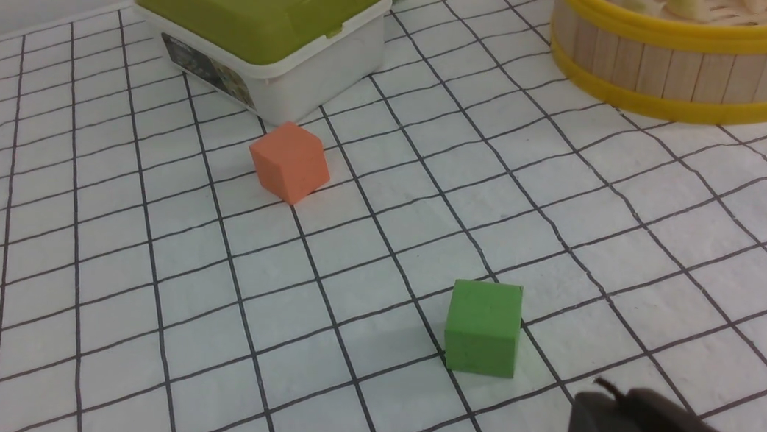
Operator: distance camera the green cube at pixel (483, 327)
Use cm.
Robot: It's 32.1 centimetres away.
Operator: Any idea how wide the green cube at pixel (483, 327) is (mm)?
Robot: About 35 millimetres, judging by the image.
